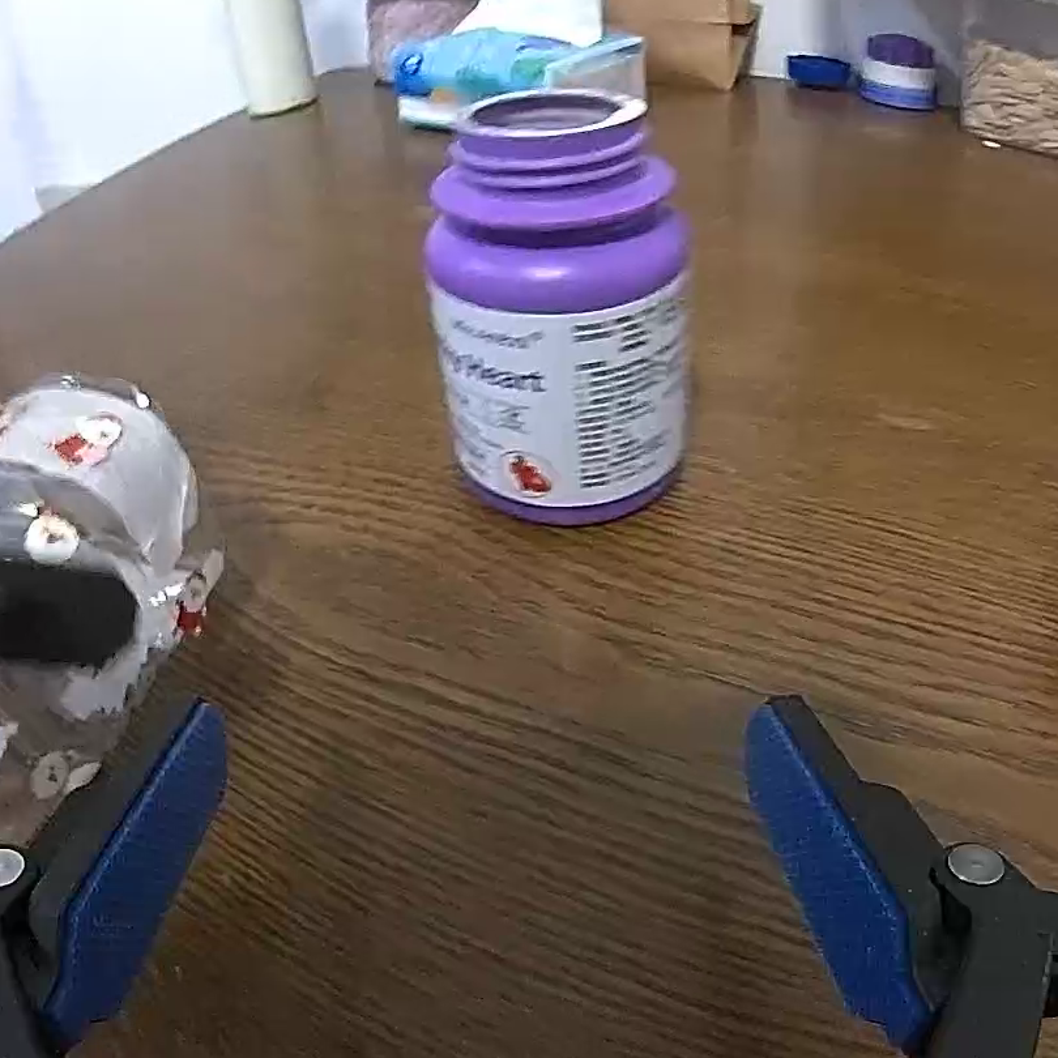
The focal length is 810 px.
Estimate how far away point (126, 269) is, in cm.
39.3
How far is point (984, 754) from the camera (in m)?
0.142
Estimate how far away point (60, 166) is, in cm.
113.1
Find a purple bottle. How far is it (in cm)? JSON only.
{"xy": [559, 331], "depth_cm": 16.9}
